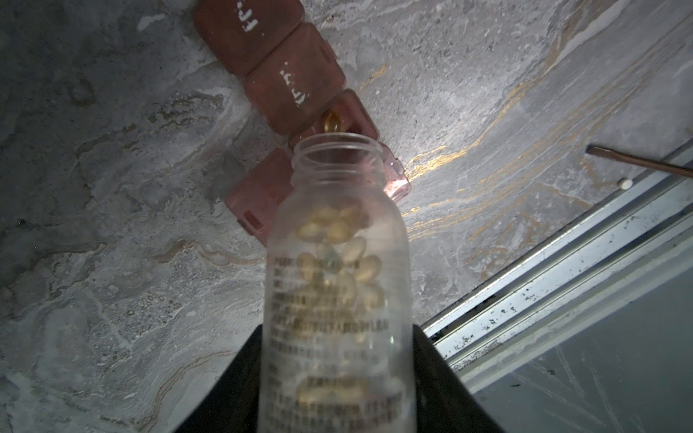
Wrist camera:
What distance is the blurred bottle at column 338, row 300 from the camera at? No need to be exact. 7 centimeters
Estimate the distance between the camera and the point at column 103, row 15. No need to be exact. 11 centimeters
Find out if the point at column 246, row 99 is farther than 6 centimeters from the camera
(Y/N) Y
